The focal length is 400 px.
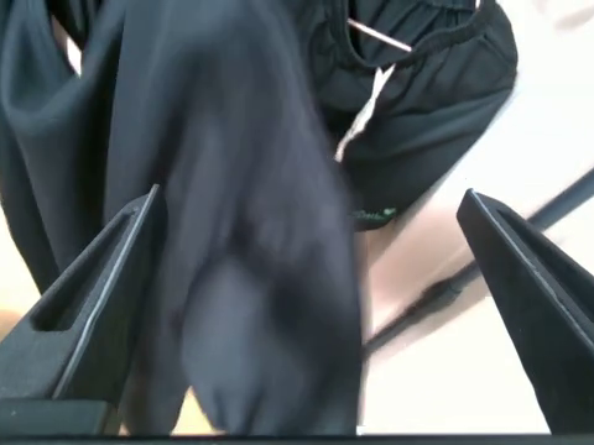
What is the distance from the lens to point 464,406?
2.631ft

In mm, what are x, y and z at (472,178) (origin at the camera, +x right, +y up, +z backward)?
(280, 71, -647)

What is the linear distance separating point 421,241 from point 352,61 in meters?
0.38

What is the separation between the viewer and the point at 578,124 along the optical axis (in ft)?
1.76

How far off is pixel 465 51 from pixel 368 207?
30.9cm

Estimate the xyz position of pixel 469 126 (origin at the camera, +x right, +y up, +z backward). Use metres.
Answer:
(0.257, 0.144, -0.602)

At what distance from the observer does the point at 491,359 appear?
0.76m

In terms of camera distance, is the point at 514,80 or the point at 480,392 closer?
the point at 514,80

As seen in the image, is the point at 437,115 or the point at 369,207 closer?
the point at 437,115

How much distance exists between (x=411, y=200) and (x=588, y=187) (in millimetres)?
396

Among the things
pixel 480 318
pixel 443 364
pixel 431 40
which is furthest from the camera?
pixel 443 364

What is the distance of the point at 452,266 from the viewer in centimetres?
79.3

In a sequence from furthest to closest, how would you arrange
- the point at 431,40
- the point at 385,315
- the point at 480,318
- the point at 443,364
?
the point at 385,315 → the point at 443,364 → the point at 480,318 → the point at 431,40

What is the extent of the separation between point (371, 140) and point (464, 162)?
152 millimetres

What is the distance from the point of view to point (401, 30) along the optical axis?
1.806 feet

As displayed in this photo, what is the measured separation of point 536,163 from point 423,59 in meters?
0.23

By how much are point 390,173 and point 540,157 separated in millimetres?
218

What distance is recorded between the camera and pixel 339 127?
0.62 metres

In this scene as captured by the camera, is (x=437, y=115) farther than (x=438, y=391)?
No

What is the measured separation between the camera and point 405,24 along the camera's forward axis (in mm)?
549

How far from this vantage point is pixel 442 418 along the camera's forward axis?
85.3cm

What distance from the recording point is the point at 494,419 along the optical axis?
0.72 meters

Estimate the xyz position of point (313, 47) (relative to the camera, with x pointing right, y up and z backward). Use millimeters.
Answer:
(22, 240, -546)
